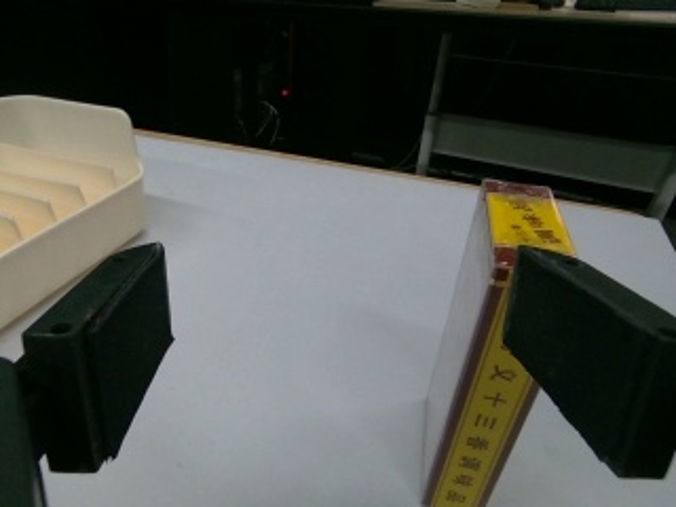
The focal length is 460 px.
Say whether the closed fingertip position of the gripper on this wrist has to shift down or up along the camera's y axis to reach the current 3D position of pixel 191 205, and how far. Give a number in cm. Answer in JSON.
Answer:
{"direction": "up", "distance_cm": 4.9}

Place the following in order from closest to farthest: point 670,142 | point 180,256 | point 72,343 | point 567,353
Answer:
point 72,343 < point 567,353 < point 180,256 < point 670,142

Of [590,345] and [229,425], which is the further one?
[229,425]

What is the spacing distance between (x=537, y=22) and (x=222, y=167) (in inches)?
38.83

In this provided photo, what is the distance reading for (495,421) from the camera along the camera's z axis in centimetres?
15.7

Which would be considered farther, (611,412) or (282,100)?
(282,100)

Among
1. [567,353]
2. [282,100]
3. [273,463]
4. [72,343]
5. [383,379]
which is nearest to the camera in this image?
[72,343]

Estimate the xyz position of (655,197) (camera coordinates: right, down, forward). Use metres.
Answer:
(0.976, -0.173, 1.502)

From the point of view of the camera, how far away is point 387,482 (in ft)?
0.668

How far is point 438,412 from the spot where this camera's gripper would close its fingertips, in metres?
0.102

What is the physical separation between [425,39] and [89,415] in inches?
72.70

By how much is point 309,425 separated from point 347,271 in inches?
5.20

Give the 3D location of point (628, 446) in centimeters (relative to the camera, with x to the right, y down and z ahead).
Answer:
(4.3, 2.9, 7.2)

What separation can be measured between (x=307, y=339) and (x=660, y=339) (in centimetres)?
21.9

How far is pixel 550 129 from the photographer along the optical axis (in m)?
1.549

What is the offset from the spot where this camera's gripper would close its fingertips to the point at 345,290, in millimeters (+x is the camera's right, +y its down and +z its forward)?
(6, 19, 202)

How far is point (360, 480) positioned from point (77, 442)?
164 mm

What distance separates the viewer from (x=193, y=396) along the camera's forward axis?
9.11 inches

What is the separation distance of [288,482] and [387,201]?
281 mm

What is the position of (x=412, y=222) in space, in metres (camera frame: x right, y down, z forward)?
(0.063, -0.026, 0.398)

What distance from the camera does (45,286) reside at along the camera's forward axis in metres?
0.271

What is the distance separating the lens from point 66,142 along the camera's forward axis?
0.355 metres

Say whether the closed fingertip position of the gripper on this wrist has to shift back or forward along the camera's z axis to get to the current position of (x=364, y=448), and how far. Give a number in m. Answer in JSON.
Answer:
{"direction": "forward", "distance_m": 0.103}

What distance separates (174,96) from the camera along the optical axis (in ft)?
4.597

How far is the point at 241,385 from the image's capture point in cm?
24.0

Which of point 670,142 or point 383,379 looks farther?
point 670,142

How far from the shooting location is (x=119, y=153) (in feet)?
1.106
